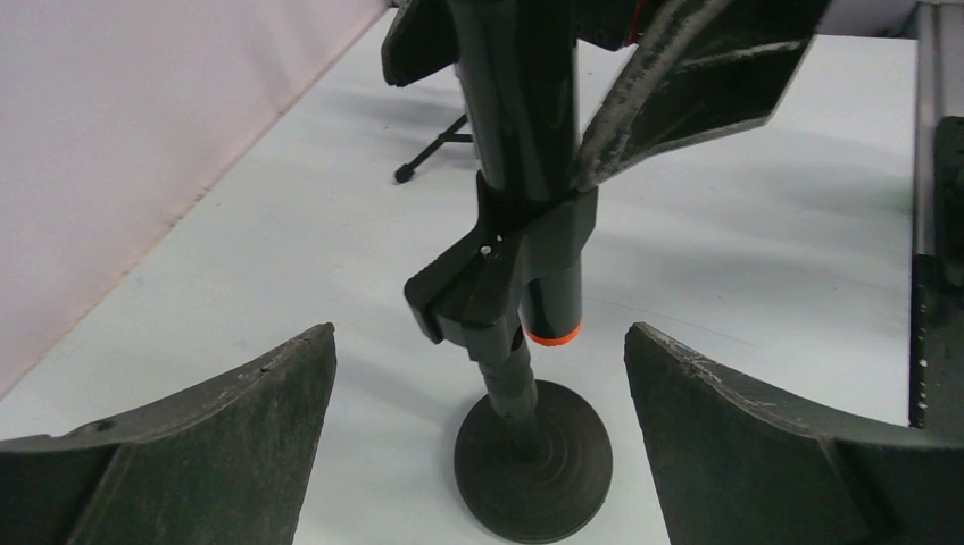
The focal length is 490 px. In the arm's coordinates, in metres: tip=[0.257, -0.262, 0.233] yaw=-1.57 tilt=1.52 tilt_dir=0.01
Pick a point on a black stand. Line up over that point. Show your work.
Black stand: at (450, 136)
Spot straight below the gripper: (545, 495)
Error right in the image ~ -0.071 m
Error up in the image ~ 0.354 m
Image right, in the arm's axes = (cos(yaw), sin(yaw)) = (cos(-1.57), sin(-1.57)) = (0.001, -1.000)
Image up, in the arm's axes = (-sin(yaw), cos(yaw)) = (1.000, 0.001)
Move = error right * image right + error up * image up = -0.071 * (0.001, -1.000) + 0.354 * (1.000, 0.001) = (0.354, 0.071) m
Goal = tip + move = (0.257, -0.262) + (0.354, 0.071) = (0.611, -0.191) m
Distance to move = sqrt(0.354**2 + 0.071**2) = 0.361 m
Lined up to begin with (within 0.02 m)? 0.361 >= 0.02, so no
